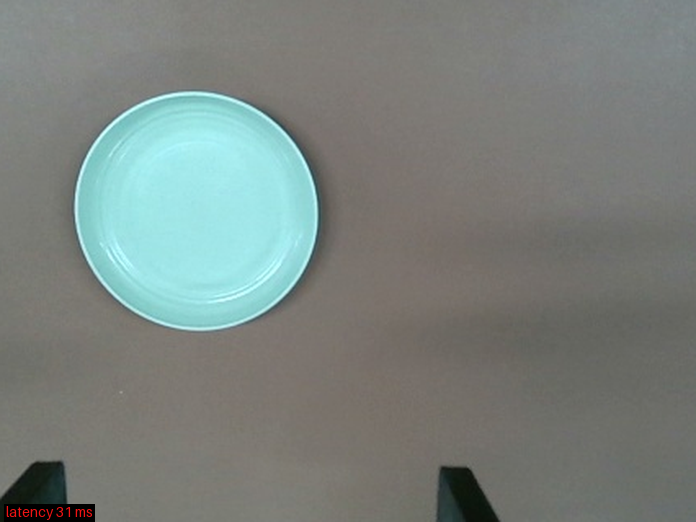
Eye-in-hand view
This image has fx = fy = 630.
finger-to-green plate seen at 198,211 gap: 15.4 inches
